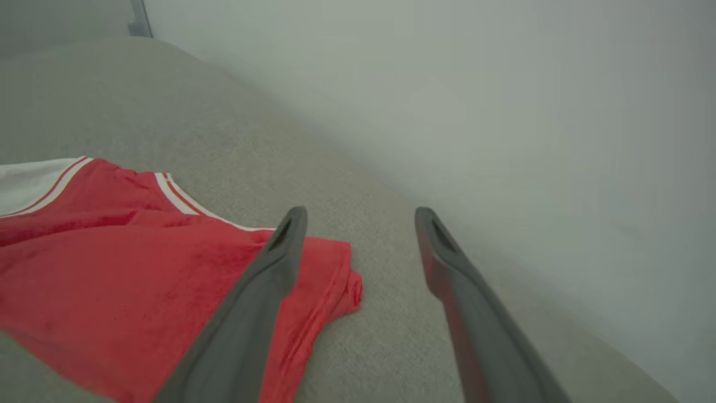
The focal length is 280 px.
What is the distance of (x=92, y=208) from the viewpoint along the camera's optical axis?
25.0cm

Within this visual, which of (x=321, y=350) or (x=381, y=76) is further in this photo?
(x=381, y=76)

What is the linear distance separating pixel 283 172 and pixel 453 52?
0.279 m

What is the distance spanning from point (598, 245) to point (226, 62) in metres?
0.826

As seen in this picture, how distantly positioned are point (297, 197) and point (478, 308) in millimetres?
272

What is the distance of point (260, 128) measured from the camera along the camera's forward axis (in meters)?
0.388

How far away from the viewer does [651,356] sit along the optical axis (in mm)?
425

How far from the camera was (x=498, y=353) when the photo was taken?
5.8 cm

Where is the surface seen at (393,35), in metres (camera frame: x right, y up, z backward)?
(0.054, 0.240, -0.399)

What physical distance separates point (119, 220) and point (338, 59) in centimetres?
39.8

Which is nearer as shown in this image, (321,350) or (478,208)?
(321,350)

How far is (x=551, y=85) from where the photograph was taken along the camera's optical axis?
12.73 inches

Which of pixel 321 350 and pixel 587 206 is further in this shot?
pixel 587 206

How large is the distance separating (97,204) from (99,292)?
0.393 feet

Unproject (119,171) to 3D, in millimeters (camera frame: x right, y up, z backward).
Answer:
(-251, 28, -281)

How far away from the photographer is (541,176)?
0.385 meters

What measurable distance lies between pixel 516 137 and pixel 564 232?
16.9cm

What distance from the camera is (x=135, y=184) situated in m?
0.276

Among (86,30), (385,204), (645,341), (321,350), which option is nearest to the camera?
(321,350)

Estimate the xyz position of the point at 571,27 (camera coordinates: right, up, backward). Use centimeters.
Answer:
(23.4, 18.6, -28.5)

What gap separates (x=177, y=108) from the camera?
0.370m

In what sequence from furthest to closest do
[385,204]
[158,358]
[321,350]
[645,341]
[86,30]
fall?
[86,30]
[645,341]
[385,204]
[321,350]
[158,358]

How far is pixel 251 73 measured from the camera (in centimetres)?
62.4
